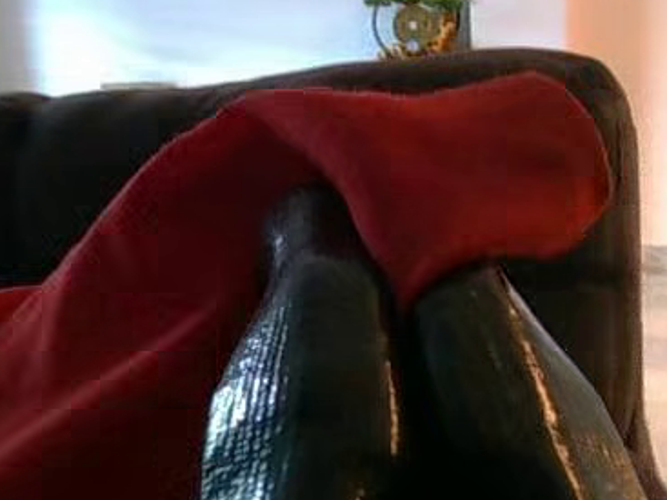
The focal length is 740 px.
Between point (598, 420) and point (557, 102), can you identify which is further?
point (557, 102)

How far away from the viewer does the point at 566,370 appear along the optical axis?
0.208ft

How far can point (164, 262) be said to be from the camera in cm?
10.3

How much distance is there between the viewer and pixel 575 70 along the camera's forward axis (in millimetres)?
689

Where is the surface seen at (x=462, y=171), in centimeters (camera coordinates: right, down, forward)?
(1.4, -0.8, 7.8)

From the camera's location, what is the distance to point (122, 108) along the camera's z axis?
81.7 cm

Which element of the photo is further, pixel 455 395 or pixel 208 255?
pixel 208 255

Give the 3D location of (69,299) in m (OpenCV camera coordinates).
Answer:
(-0.039, 0.007, 0.108)

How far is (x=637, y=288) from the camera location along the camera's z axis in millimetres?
722

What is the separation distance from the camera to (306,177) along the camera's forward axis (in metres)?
0.10

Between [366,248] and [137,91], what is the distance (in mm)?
824

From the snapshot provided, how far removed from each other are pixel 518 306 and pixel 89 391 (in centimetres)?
5.8

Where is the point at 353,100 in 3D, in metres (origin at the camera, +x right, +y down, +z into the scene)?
(0.002, -0.017, 0.084)

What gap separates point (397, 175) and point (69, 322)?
0.194ft

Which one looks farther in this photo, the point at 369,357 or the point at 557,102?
the point at 557,102

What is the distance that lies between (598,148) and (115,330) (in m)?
0.07

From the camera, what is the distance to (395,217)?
0.07 m

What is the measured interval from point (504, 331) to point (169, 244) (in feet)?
0.18

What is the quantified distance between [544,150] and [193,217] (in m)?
0.05

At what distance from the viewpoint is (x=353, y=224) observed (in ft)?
0.24

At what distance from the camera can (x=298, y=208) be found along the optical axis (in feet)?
0.26
